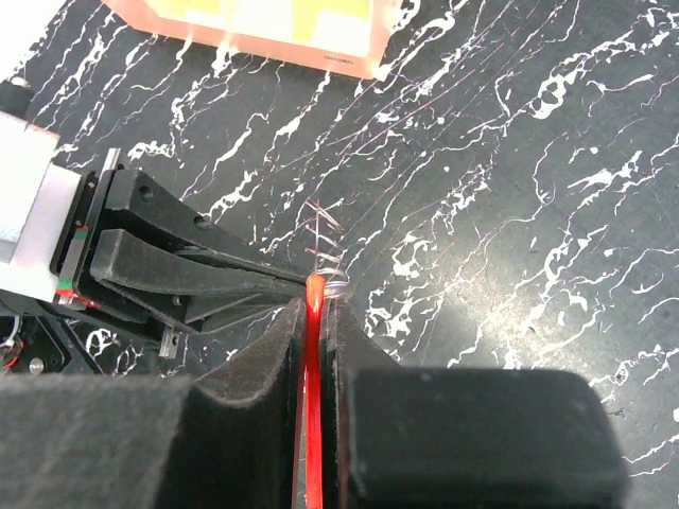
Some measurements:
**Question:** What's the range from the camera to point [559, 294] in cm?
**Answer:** 35.6

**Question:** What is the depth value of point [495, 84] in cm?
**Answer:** 39.1

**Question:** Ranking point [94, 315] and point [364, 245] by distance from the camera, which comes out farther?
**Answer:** point [364, 245]

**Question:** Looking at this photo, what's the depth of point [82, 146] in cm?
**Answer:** 51.5

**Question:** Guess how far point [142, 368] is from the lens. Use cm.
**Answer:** 45.6

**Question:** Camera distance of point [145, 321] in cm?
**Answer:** 21.0

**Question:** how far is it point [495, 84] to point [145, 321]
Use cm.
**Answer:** 36.3

